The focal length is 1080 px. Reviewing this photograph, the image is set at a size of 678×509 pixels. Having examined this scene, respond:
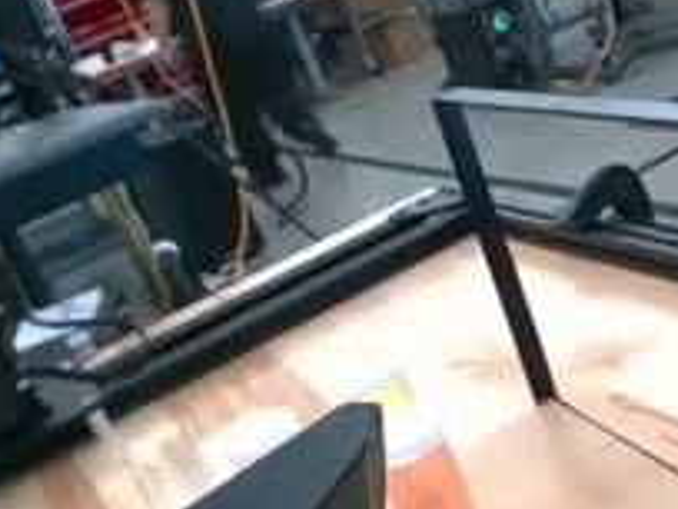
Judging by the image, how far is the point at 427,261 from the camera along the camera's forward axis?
2.734 feet

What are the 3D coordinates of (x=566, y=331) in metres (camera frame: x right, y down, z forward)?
(0.134, 0.045, 0.617)

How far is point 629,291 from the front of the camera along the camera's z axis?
0.64 metres

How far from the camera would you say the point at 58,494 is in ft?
2.26

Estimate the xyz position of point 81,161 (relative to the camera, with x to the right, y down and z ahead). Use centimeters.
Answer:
(-27.8, -10.2, 124.2)

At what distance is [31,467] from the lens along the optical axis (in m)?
0.75

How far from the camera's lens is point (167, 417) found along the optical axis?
29.20 inches

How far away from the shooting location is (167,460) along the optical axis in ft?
2.22

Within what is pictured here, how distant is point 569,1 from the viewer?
451.6 cm

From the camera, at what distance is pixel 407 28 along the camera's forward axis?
16.432 feet

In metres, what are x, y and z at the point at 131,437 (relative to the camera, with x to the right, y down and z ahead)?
(-0.133, 0.121, 0.735)

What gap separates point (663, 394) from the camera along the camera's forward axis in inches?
20.03

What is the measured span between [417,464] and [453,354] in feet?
0.99
